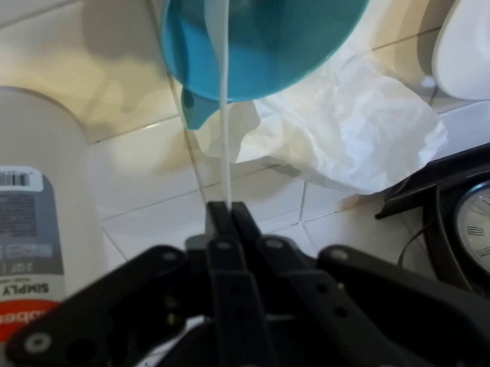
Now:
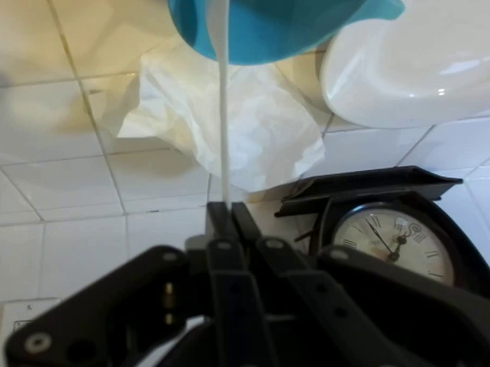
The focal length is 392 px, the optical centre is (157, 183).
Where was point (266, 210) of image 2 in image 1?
[366, 214]
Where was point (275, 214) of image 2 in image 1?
[376, 216]
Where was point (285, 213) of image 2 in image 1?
[389, 212]
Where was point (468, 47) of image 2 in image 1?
out of view
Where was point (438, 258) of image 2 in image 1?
out of view
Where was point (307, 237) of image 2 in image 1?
[421, 233]
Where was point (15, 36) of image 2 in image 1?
[123, 84]
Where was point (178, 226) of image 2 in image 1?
hidden
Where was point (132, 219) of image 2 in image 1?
hidden
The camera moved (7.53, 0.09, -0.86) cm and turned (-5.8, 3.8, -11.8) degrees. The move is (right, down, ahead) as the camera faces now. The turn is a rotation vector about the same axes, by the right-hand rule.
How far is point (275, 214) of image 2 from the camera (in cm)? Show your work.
Same point in image 1: (376, 216)
Lens distortion: small
With the camera's turn undone = (376, 216) rotated by (5.8, -3.8, 11.8) degrees = (335, 216)
Parallax in x = 335 − 275 = 60 px
Pixels from centre = 335 − 157 = 178 px
Depth = (focal length × move right − pixels from centre × move ahead) ÷ parallax = (392 × 7.53 − 178 × (-0.86)) ÷ 60 = (2951.76 − (-153.08)) ÷ 60 = 3104.84 ÷ 60 = 51.7 cm
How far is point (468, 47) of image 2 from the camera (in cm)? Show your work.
Same point in image 1: out of view, so can't triangulate
Depth ≈ 29.8 cm
